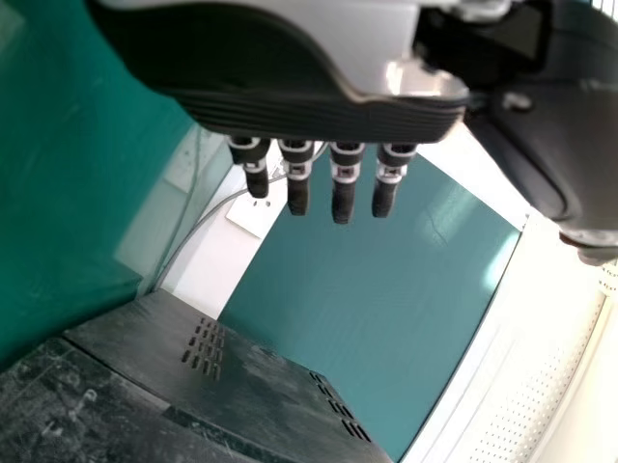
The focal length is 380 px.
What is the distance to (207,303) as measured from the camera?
552 mm

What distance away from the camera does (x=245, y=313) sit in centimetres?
56.7

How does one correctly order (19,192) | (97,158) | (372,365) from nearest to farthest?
1. (19,192)
2. (97,158)
3. (372,365)

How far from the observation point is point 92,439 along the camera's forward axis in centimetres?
11.8

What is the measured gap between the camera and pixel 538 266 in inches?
28.05

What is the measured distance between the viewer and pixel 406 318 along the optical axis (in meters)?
0.630

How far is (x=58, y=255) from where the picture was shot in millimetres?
162

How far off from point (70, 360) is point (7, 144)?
4.83 inches

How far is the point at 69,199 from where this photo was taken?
5.87 inches

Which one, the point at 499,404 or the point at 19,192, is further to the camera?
the point at 499,404

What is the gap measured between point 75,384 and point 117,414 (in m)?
0.025

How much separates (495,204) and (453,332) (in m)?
0.270

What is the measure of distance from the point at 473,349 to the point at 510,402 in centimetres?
16.9

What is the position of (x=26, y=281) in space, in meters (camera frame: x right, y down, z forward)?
(-0.133, 0.027, 0.138)

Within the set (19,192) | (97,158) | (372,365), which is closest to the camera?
(19,192)

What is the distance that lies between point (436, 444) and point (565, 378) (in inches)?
14.51

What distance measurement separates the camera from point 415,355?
0.628 m

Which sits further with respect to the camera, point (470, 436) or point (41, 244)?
point (470, 436)

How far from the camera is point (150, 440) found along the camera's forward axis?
13.8 centimetres

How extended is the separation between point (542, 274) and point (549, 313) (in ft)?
0.298

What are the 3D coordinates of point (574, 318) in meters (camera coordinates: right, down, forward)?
(0.596, 0.227, 0.732)

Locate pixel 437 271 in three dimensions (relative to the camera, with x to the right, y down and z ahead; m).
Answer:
(0.216, 0.091, 0.655)

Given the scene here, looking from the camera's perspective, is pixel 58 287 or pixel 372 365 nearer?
pixel 58 287
